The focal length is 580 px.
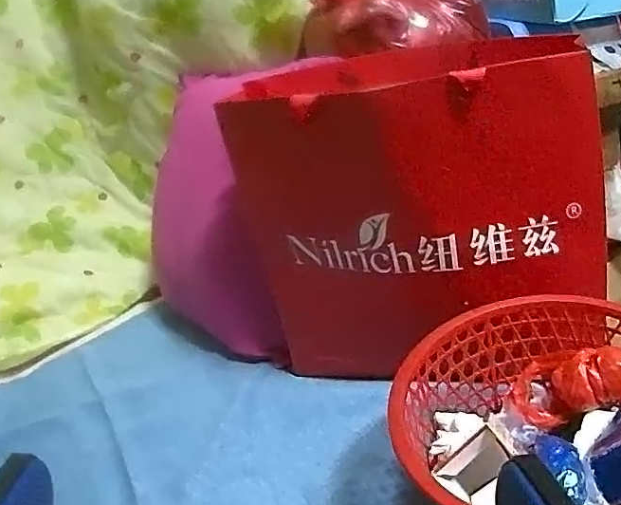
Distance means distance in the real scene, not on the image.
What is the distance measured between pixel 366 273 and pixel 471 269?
9.7cm

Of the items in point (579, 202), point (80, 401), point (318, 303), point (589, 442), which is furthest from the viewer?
point (80, 401)

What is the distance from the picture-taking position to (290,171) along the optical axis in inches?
20.06

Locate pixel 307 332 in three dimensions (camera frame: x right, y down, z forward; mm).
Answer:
(-3, 86, 622)

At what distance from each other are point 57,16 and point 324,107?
0.887 metres

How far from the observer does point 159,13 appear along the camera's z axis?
874 mm

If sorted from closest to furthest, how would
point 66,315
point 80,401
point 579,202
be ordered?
1. point 579,202
2. point 80,401
3. point 66,315

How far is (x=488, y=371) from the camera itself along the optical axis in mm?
471

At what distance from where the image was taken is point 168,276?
0.820 metres

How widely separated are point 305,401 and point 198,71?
0.573 m

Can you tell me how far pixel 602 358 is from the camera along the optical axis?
397 millimetres

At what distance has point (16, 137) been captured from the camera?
1.068 meters

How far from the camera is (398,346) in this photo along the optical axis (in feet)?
1.875

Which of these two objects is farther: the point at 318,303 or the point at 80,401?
the point at 80,401

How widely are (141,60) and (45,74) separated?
286mm

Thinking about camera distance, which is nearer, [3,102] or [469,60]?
[469,60]

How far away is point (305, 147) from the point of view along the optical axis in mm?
483

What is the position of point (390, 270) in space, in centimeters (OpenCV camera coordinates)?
(7.1, 1.5, 51.8)

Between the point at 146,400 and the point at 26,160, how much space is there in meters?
0.657

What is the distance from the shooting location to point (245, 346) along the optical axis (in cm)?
71.6

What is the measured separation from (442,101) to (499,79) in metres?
0.047

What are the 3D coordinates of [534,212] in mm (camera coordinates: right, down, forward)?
(186, -36, 460)

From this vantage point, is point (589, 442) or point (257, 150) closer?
point (589, 442)
